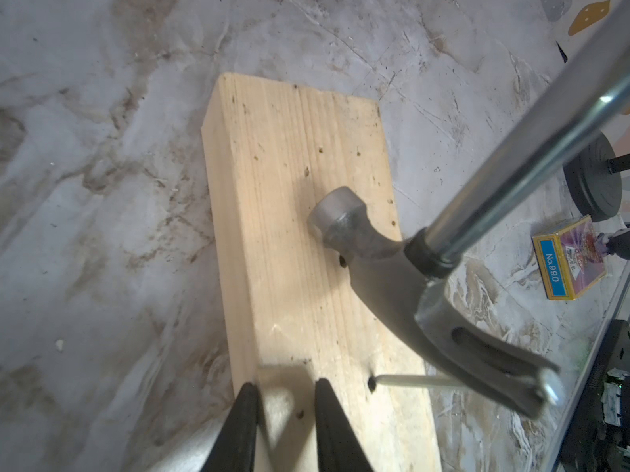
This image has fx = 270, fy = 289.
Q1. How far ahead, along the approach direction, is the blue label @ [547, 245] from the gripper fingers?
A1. Around 6.4 inches.

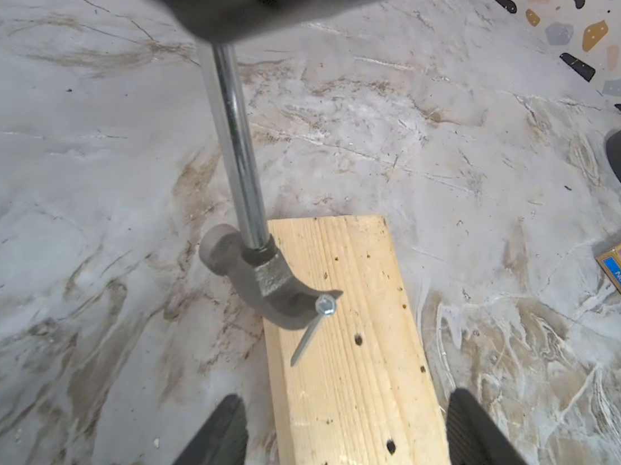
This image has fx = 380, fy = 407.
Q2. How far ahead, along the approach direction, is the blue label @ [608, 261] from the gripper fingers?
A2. Around 8.4 inches.

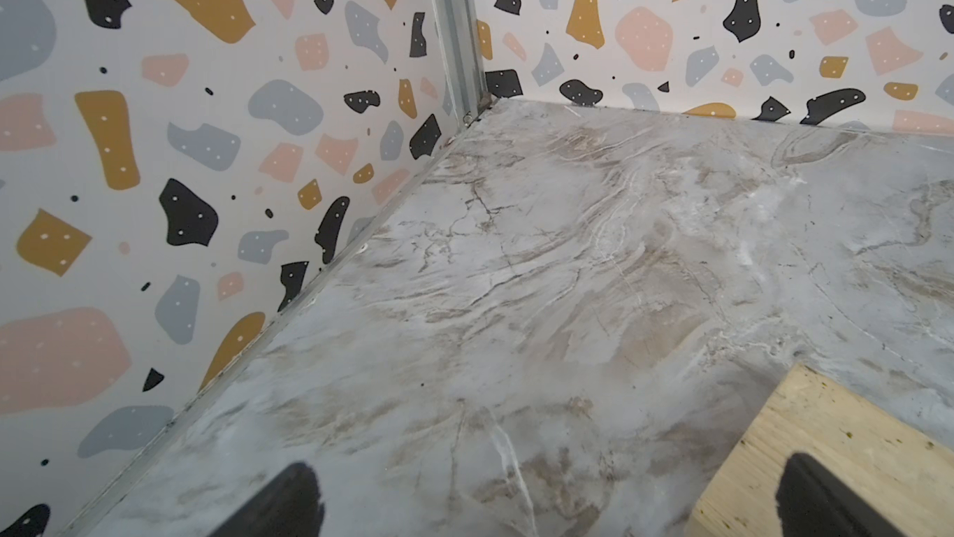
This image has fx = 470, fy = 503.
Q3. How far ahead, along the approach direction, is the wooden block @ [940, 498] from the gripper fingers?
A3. Around 1.4 inches.

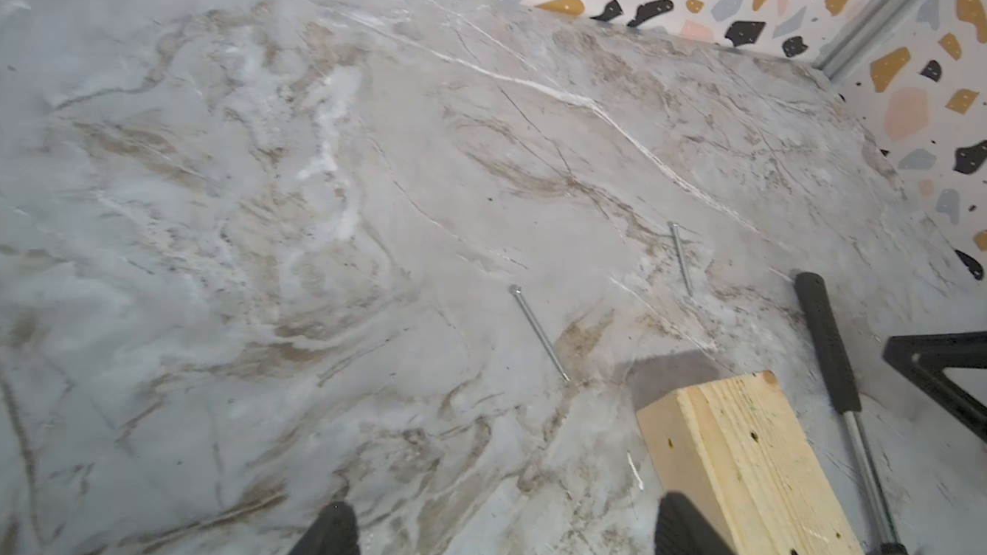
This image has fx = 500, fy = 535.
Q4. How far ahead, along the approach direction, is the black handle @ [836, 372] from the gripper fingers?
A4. Around 8.6 inches.

